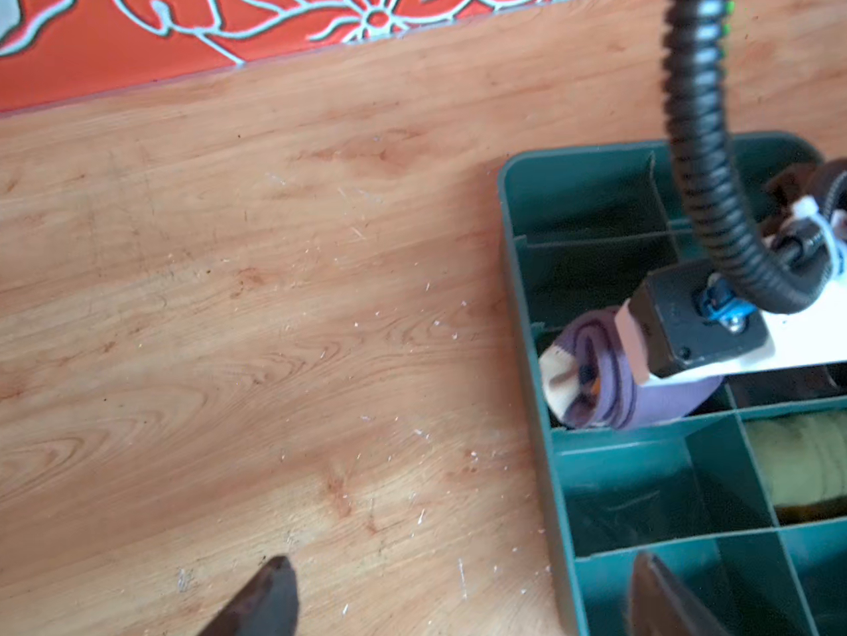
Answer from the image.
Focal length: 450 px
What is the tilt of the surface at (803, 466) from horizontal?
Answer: 14°.
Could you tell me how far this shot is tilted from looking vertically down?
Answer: 26°.
